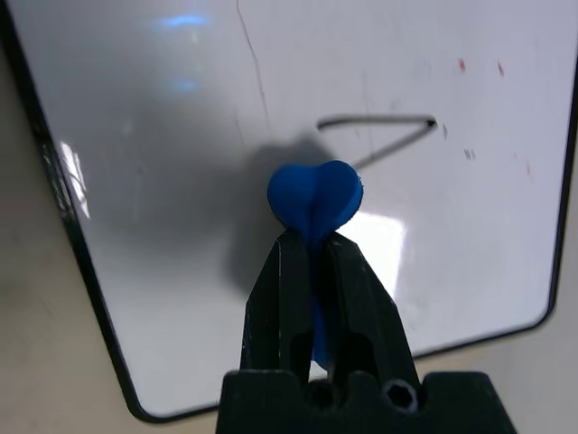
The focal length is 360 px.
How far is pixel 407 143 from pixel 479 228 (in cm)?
5.3

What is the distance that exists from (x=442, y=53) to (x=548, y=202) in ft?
0.286

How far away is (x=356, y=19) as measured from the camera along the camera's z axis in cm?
12.5

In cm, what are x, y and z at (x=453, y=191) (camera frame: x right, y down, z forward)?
(7.2, -1.1, 14.9)

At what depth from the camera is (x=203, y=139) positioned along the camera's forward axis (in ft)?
0.416

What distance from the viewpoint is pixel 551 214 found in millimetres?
164

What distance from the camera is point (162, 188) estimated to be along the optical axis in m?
0.128

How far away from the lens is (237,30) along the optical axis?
0.119 meters

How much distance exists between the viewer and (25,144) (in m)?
0.114

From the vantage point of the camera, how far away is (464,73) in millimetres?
137

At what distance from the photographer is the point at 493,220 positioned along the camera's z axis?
15.7cm

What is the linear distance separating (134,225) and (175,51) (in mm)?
63

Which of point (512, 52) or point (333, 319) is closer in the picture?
point (333, 319)

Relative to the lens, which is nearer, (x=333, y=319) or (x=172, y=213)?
(x=333, y=319)

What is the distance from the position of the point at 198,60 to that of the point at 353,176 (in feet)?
0.216

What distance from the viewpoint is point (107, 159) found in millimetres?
123

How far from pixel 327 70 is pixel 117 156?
8.1 cm

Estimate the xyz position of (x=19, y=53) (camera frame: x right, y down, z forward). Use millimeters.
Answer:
(-83, -52, 111)

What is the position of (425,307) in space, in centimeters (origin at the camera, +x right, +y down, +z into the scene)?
(6.5, 4.2, 16.2)

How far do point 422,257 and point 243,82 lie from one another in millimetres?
103
